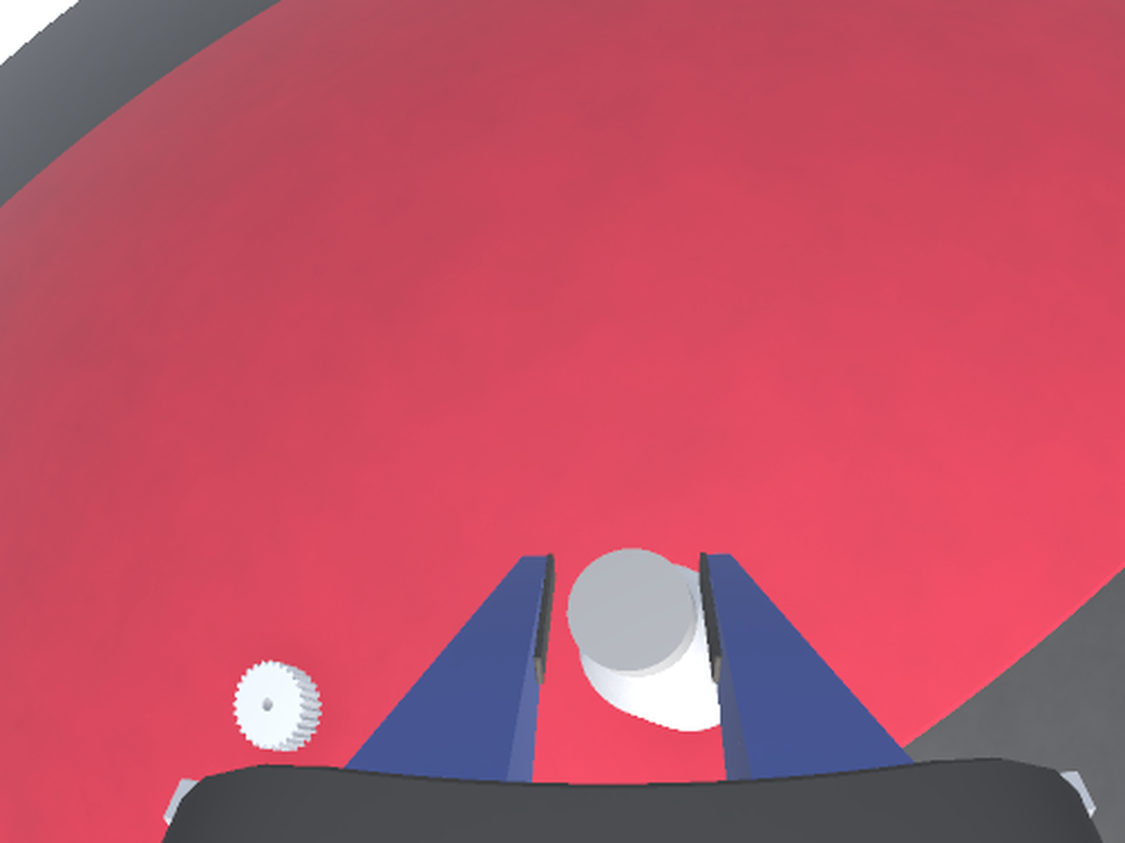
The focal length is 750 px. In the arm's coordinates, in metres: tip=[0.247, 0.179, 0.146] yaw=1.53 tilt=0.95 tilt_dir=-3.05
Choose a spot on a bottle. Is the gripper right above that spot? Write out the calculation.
Bottle: at (645, 638)
Where the gripper would land if lowered straight down: (679, 637)
Error right in the image ≈ -0.008 m
Error up in the image ≈ 0.000 m
Image right, in the arm's axes = (cos(yaw), sin(yaw)) = (cos(1.53), sin(1.53)) = (0.041, 0.999)
Image up, in the arm's axes = (-sin(yaw), cos(yaw)) = (-0.999, 0.041)
Move = error right × image right + error up × image up = -0.008 × (0.041, 0.999) + 0.000 × (-0.999, 0.041) = (0.000, -0.008) m
Target = tip + move = (0.247, 0.179) + (0.000, -0.008) = (0.247, 0.171) m
Length of the move = √(0.000² + (-0.008)²) = 0.008 m
Lined up (within 0.02 m)? 0.008 < 0.02, so yes
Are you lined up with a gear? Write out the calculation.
Gear: at (278, 705)
Where the gripper would land if lowered straight down: (679, 637)
Error right in the image ≈ -0.204 m
Error up in the image ≈ -0.013 m
Image right, in the arm's axes = (cos(yaw), sin(yaw)) = (cos(1.53), sin(1.53)) = (0.041, 0.999)
Image up, in the arm's axes = (-sin(yaw), cos(yaw)) = (-0.999, 0.041)
Move = error right × image right + error up × image up = -0.204 × (0.041, 0.999) + (-0.013) × (-0.999, 0.041) = (0.005, -0.204) m
Target = tip + move = (0.247, 0.179) + (0.005, -0.204) = (0.252, -0.025) m
Length of the move = √(0.005² + (-0.204)²) = 0.204 m
Lined up (within 0.02 m)? 0.204 ≥ 0.02, so no
